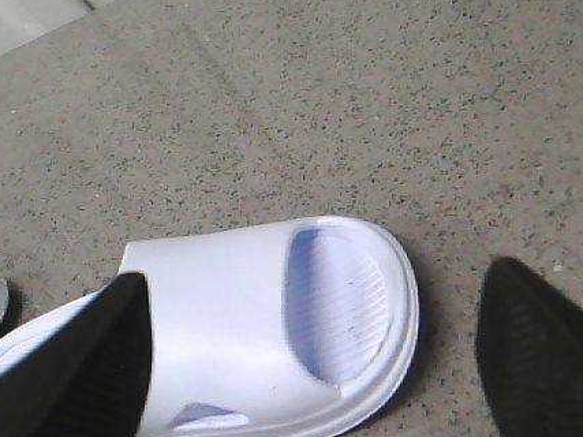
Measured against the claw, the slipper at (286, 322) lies left.
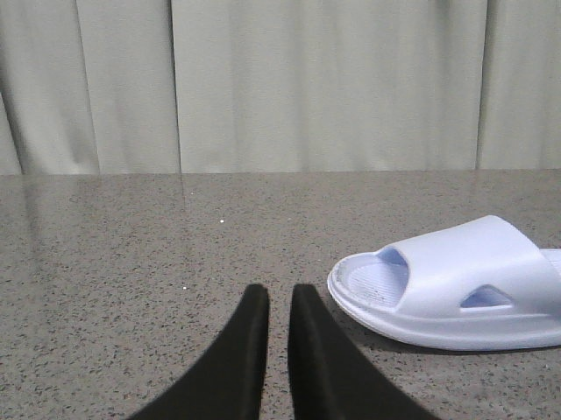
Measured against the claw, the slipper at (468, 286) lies right.
